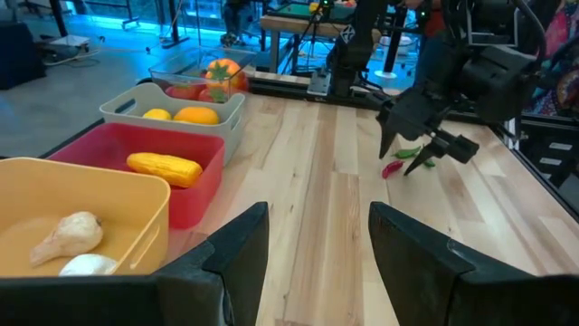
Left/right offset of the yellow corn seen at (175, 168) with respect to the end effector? The arm's lateral step to align the jaws with the yellow corn seen at (175, 168) is 16.8 cm left.
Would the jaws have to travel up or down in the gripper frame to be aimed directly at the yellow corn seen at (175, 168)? For pointing at the yellow corn seen at (175, 168), the required vertical shift in the gripper frame is down.
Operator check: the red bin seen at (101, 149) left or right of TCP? Relative to the gripper, the red bin seen at (101, 149) is on the left.
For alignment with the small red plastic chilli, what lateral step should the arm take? The off-center distance of the small red plastic chilli from the gripper centerline is 16.6 cm right.
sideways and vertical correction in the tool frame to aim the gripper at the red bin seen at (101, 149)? The sideways and vertical offset from the gripper's axis to the red bin seen at (101, 149) is 28.5 cm left and 6.5 cm down.
